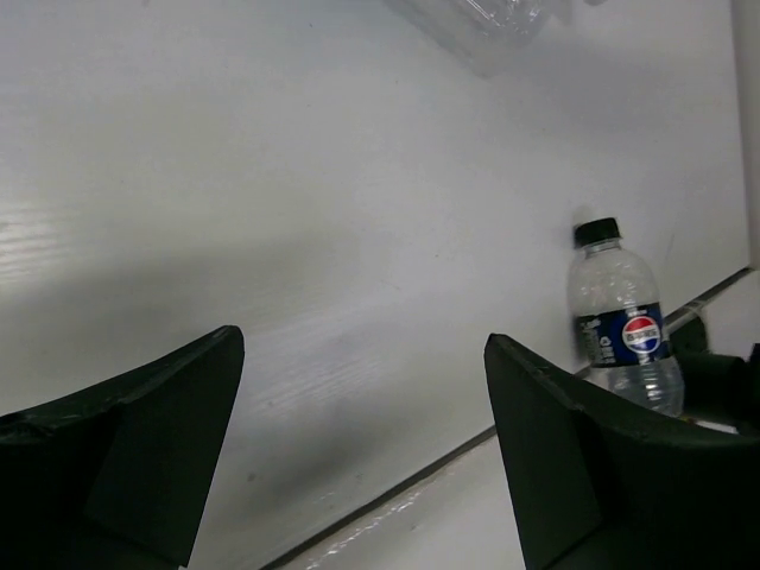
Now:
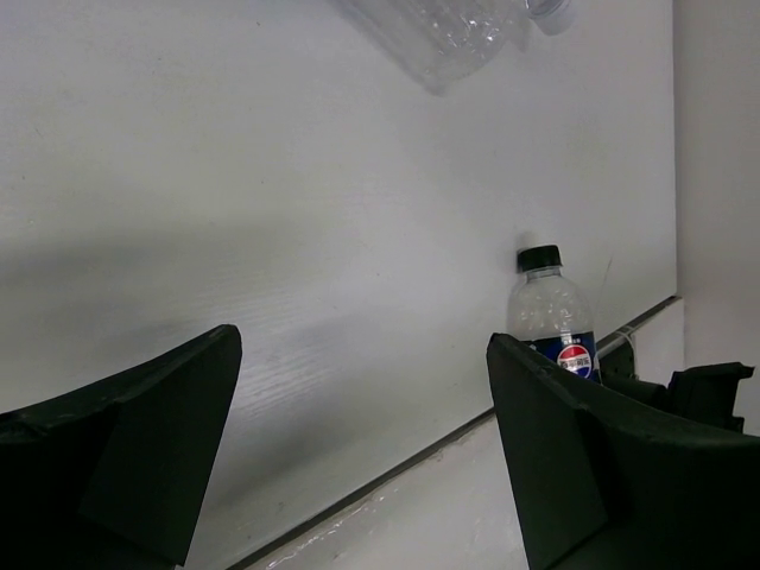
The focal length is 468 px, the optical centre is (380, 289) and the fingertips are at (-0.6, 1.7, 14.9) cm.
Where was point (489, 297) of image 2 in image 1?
[547, 275]
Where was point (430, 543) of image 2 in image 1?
[503, 518]
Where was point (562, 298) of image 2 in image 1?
[624, 270]
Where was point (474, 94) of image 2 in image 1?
[520, 72]
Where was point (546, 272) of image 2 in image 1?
[606, 245]
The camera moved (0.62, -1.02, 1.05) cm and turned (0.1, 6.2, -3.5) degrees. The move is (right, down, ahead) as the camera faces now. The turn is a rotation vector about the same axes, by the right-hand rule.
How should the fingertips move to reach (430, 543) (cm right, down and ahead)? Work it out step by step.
Same point in image 1: (503, 518)
Lens distortion: small
Corrected for the turn = (503, 518) rotated by (-0.1, -6.2, 3.5) degrees = (436, 520)
Shift in y = 520 - 543 = -23 px
Pixels from centre = 520 - 289 = 231 px
Depth = (focal length × move down - pixels from centre × move ahead) / shift = (468 × (-1.02) - 231 × 1.05) / (-23) = (-477.36 - 242.55) / (-23) = -719.91 / (-23) = 31.3 cm
Right of the camera ≈ 3.4 cm
Down from the camera ≈ 17.2 cm
Offset = (right, down, depth) - fingertips = (3.4, 17.2, 31.3) - (-0.6, 1.7, 14.9) = (4.0, 15.5, 16.4) cm
Would the fingertips close on that exact spot? no
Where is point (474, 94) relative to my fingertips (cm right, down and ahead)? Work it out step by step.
Same point in image 1: (520, 72)
Lens distortion: small
Corrected for the turn = (520, 72) rotated by (-0.1, -6.2, 3.5) degrees = (479, 86)
Shift in y = 86 - 94 = -8 px, too small to triangulate
Estimated depth ≈ 33.4 cm
Right of the camera = (x - centre x) × depth / focal length = (474 - 380) × 33.4 / 468 = 6.7 cm
Down from the camera = (y - centre y) × depth / focal length = (94 - 289) × 33.4 / 468 = -13.9 cm
Offset = (right, down, depth) - fingertips = (6.7, -13.9, 33.4) - (-0.6, 1.7, 14.9) = (7.3, -15.6, 18.5) cm
Would the fingertips close on that exact spot? no
